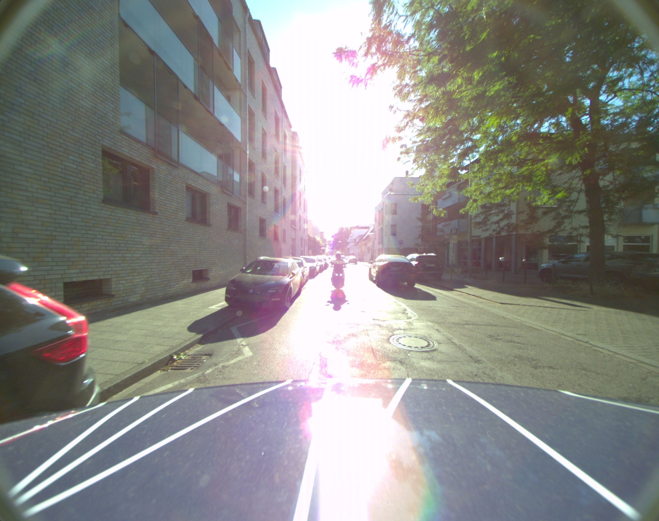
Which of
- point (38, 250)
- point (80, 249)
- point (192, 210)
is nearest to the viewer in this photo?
point (38, 250)

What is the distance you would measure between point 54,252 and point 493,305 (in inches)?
474

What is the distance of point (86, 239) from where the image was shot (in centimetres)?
486

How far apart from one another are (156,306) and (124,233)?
2.18 m

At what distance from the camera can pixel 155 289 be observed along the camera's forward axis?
6595mm

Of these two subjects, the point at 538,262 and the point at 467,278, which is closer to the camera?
the point at 467,278

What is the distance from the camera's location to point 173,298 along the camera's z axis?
287 inches

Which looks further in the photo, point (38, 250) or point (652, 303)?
point (652, 303)

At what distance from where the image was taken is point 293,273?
8224 mm

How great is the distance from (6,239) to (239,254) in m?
7.96

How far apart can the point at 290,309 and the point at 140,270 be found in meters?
4.16

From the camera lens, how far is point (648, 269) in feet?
28.1

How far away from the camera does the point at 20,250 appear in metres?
3.89

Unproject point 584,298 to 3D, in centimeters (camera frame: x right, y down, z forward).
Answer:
(918, 126, 838)

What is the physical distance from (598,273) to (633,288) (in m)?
1.27

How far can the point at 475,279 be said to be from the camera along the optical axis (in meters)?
15.2

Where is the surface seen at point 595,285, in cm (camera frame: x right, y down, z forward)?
(1011, 87, 884)

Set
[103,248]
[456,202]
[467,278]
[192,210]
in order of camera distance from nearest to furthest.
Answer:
[103,248] < [192,210] < [467,278] < [456,202]

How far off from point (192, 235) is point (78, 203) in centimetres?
346

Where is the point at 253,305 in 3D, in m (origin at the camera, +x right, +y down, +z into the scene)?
(-1.96, 1.07, 5.86)

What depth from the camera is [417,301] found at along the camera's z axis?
923 cm

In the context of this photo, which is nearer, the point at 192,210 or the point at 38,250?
the point at 38,250

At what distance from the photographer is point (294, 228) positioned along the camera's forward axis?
25.4 m
